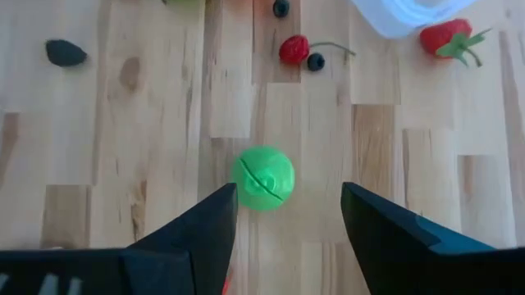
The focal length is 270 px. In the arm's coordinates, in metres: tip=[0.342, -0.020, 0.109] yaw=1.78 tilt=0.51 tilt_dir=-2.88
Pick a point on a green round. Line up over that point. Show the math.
Green round: at (263, 173)
Spot straight below the gripper: (285, 191)
Error right in the picture: about -0.014 m
Error up in the picture: about 0.011 m
Picture right, in the arm's axes = (cos(yaw), sin(yaw)) = (cos(1.78), sin(1.78)) = (-0.208, 0.978)
Picture up, in the arm's axes = (-sin(yaw), cos(yaw)) = (-0.978, -0.208)
Move = error right * picture right + error up * picture up = -0.014 * (-0.208, 0.978) + 0.011 * (-0.978, -0.208) = (-0.008, -0.016) m
Goal = tip + move = (0.342, -0.020) + (-0.008, -0.016) = (0.334, -0.036) m
Length of the move = sqrt((-0.008)^2 + (-0.016)^2) = 0.018 m
Lined up before moving (within 0.02 m)? 0.018 < 0.02, so yes
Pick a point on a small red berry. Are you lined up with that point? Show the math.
Small red berry: at (294, 50)
Spot straight below the gripper: (285, 191)
Error right in the picture: about 0.010 m
Error up in the picture: about 0.118 m
Picture right, in the arm's axes = (cos(yaw), sin(yaw)) = (cos(1.78), sin(1.78)) = (-0.208, 0.978)
Picture up, in the arm's axes = (-sin(yaw), cos(yaw)) = (-0.978, -0.208)
Move = error right * picture right + error up * picture up = 0.010 * (-0.208, 0.978) + 0.118 * (-0.978, -0.208) = (-0.117, -0.015) m
Goal = tip + move = (0.342, -0.020) + (-0.117, -0.015) = (0.225, -0.035) m
Length of the move = sqrt((-0.117)^2 + (-0.015)^2) = 0.118 m
Lined up (within 0.02 m)? 0.118 >= 0.02, so no
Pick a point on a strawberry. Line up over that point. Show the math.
Strawberry: at (445, 38)
Spot straight below the gripper: (285, 191)
Error right in the picture: about 0.135 m
Error up in the picture: about 0.127 m
Picture right, in the arm's axes = (cos(yaw), sin(yaw)) = (cos(1.78), sin(1.78)) = (-0.208, 0.978)
Picture up, in the arm's axes = (-sin(yaw), cos(yaw)) = (-0.978, -0.208)
Move = error right * picture right + error up * picture up = 0.135 * (-0.208, 0.978) + 0.127 * (-0.978, -0.208) = (-0.152, 0.106) m
Goal = tip + move = (0.342, -0.020) + (-0.152, 0.106) = (0.190, 0.086) m
Length of the move = sqrt((-0.152)^2 + 0.106^2) = 0.185 m
Lined up before moving (within 0.02 m)? 0.185 >= 0.02, so no
